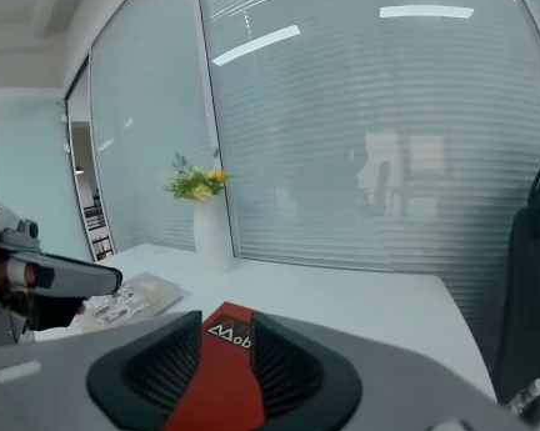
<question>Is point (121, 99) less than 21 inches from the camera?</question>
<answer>No.</answer>
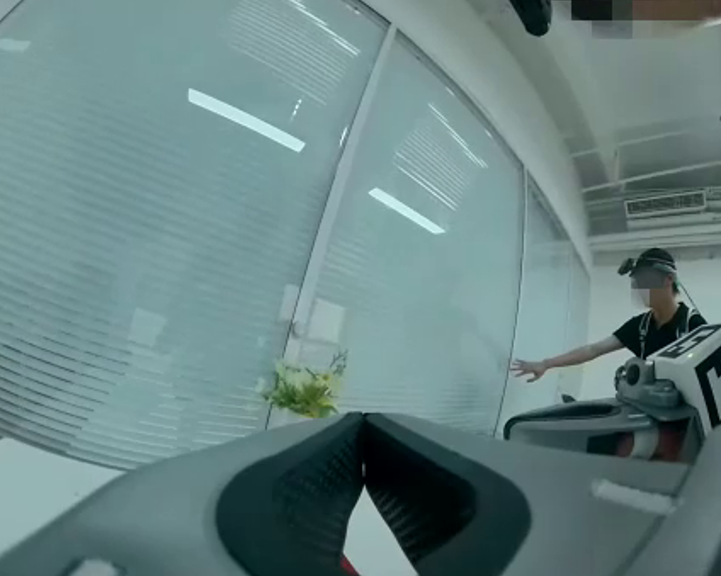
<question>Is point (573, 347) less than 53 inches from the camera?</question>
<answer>No.</answer>
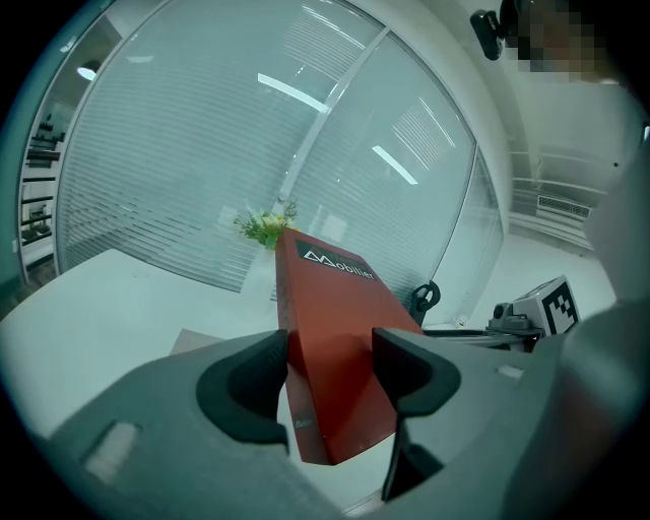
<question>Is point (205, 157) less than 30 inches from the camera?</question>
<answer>Yes.</answer>
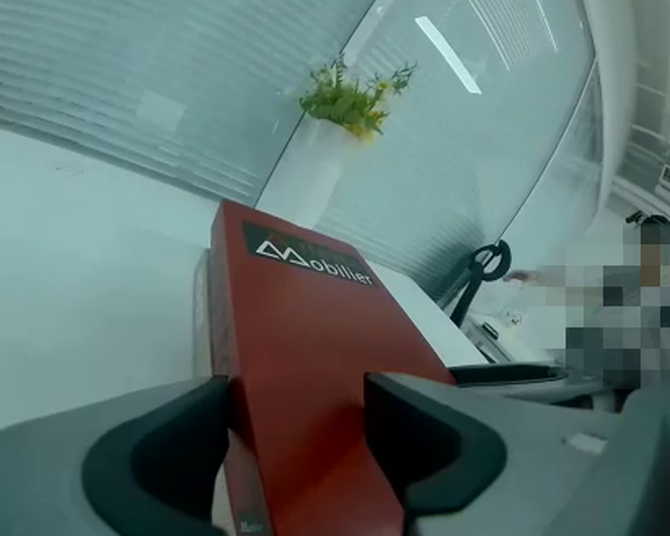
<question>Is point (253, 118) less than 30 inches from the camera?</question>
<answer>Yes.</answer>
